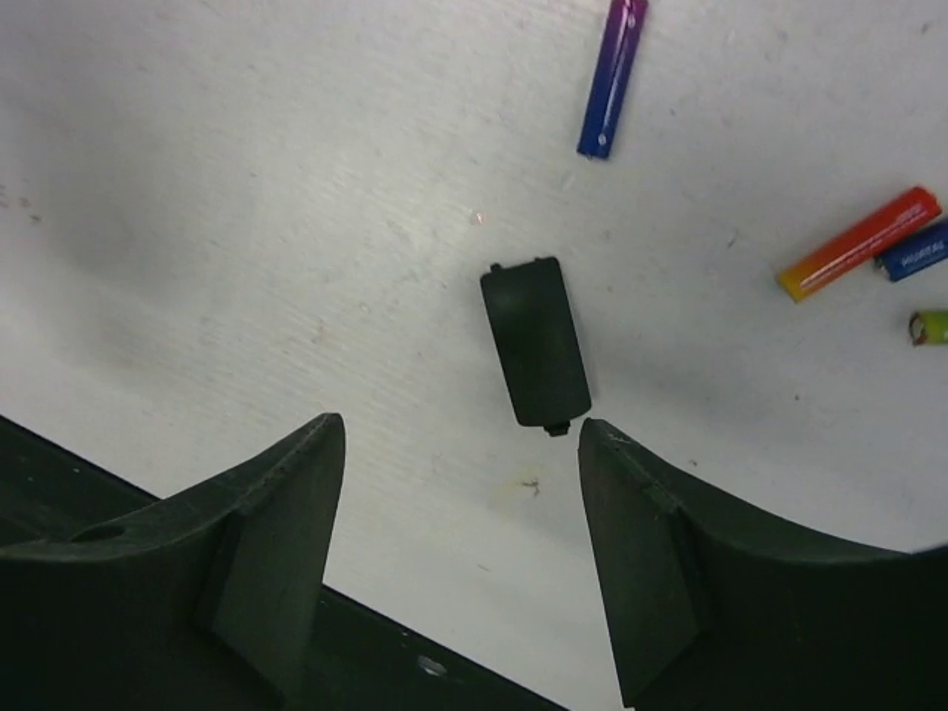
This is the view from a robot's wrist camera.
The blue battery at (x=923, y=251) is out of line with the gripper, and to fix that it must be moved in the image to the left.
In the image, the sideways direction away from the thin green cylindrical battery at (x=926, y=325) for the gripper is left.
